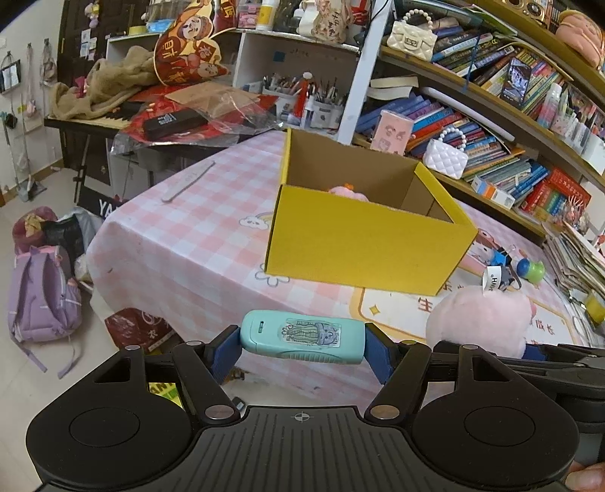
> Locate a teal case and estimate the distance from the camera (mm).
(x=302, y=334), 137 mm
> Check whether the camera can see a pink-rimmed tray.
nope
